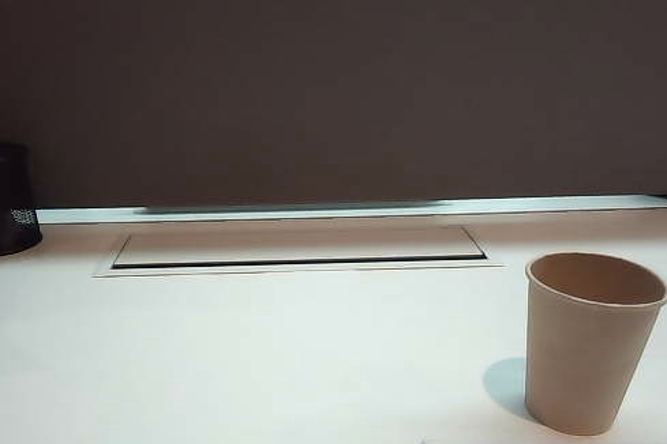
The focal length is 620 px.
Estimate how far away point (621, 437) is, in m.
0.369
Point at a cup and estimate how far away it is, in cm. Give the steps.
Position in the image: (589, 361)
Endpoints: (596, 434), (598, 255)
Apparent size = √((598 − 596)² + (434 − 255)²) = 179 px
True size ≈ 10.9 cm
Depth = focal length × true size / apparent size = 620 × 10.9 / 179 = 37.8 cm
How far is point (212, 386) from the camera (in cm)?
42.2
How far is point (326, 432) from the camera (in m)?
0.376
